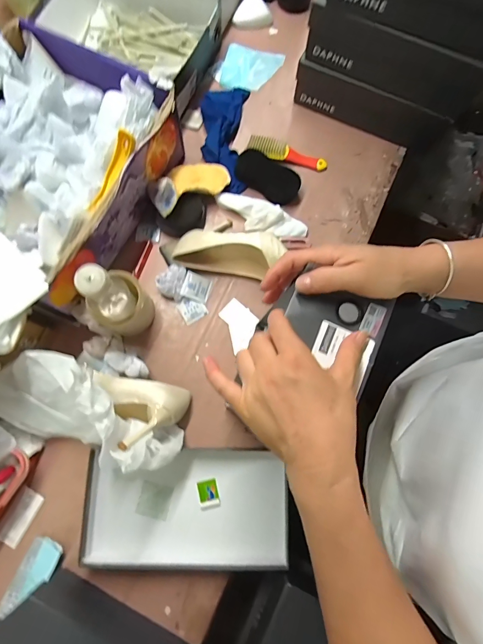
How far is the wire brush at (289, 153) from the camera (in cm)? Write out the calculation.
Edges: (249, 140), (326, 169)
Actual span across the line of sight ≈ 16.1 cm
Apparent span = √((326 - 249)² + (169 - 140)²) = 82 px
Focal length ≈ 350 px
Depth = focal length × actual span / apparent span = 350 × 16.1 / 82 = 68.7 cm
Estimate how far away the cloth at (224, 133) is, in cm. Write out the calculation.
Edges: (234, 89), (229, 192)
Actual span across the line of sight ≈ 20.3 cm
Apparent span = √((234 - 229)² + (192 - 89)²) = 103 px
Depth = focal length × actual span / apparent span = 350 × 20.3 / 103 = 69.0 cm
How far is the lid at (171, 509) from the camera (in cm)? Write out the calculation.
Edges: (84, 509), (286, 509)
Actual span across the line of sight ≈ 31.4 cm
Apparent span = 286 - 84 = 202 px
Depth = focal length × actual span / apparent span = 350 × 31.4 / 202 = 54.4 cm
